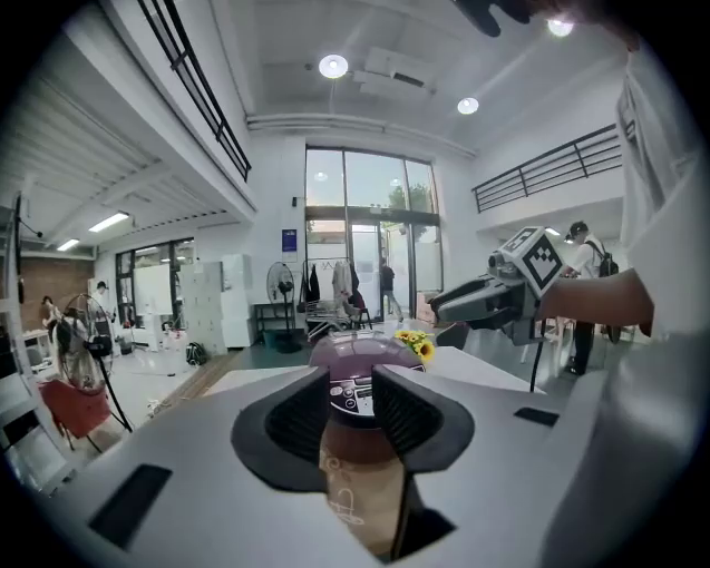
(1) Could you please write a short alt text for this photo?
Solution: A fisheye view from a gripper in a bright, high-ceilinged room with tall windows and several people.
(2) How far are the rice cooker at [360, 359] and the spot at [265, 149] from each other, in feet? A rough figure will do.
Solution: approx. 16 feet
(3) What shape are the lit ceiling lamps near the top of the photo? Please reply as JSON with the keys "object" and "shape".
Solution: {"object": "ceiling lamps", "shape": "round"}
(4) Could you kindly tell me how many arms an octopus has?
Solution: Eight arms.
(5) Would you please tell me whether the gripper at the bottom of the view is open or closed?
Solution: It is open.
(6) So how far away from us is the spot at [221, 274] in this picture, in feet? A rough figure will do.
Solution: approx. 8 feet
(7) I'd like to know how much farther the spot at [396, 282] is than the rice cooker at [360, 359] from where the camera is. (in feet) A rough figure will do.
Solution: approx. 12 feet
